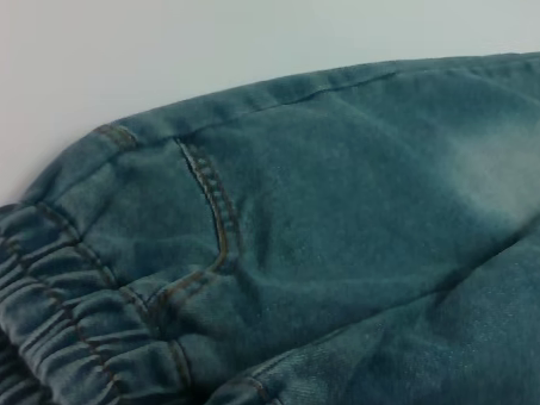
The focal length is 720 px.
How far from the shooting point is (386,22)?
1.608ft

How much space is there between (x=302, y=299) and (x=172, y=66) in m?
0.158

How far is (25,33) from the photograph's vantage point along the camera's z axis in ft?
1.128

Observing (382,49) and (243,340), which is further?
(382,49)

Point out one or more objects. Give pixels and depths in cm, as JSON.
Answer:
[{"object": "gathered waistband", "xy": [42, 316], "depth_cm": 22.9}]

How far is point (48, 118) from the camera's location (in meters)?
0.313

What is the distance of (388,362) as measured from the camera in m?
0.266

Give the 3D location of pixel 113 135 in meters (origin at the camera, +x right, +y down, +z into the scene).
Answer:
(-0.064, -0.028, 0.302)

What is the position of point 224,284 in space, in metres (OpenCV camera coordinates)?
(-0.016, 0.030, 0.262)

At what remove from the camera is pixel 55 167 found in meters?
0.280

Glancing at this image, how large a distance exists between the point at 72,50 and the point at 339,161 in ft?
0.452

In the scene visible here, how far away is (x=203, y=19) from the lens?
40.8cm

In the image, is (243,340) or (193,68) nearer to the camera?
(243,340)

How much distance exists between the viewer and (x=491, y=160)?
41.2cm

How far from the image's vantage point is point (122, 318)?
0.237m

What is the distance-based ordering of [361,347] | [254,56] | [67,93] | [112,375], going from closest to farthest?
[112,375], [361,347], [67,93], [254,56]

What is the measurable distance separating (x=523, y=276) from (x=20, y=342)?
0.660 ft

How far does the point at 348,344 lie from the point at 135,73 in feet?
0.569
